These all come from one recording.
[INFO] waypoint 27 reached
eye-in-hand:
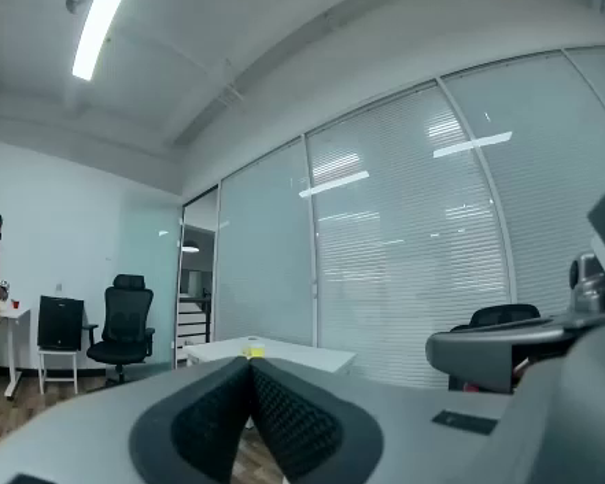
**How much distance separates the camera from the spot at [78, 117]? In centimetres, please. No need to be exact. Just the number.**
145

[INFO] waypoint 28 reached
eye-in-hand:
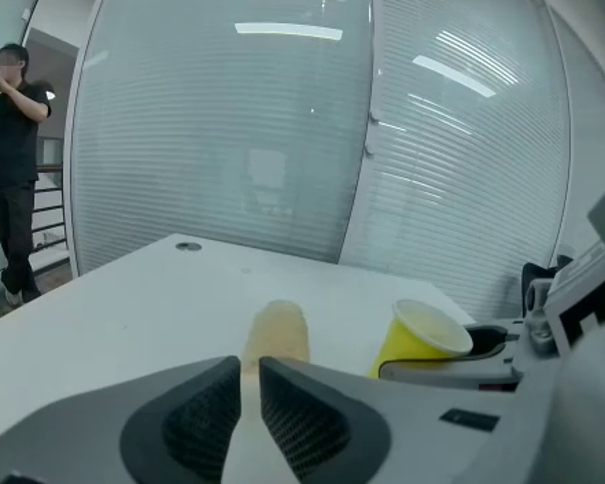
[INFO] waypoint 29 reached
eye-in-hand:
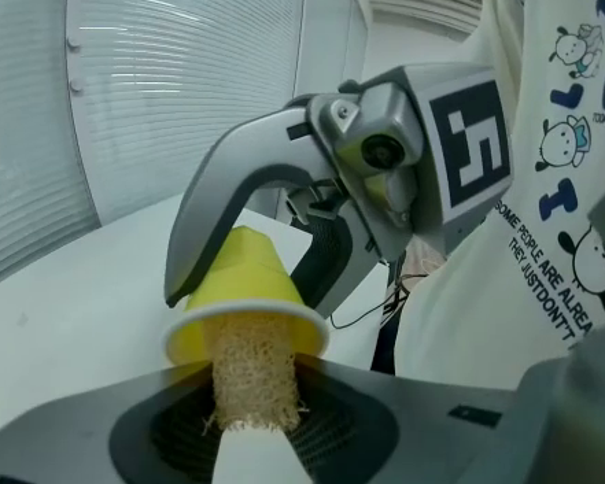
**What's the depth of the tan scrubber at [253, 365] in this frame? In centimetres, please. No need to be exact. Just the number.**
7

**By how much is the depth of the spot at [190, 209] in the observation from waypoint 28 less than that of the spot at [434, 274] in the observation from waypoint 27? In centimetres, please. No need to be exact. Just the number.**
44

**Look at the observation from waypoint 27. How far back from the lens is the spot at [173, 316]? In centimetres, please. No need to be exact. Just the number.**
224

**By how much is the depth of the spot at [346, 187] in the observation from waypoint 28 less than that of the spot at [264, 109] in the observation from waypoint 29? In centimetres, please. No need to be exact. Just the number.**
27

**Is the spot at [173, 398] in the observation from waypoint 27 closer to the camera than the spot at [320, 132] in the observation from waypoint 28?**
yes

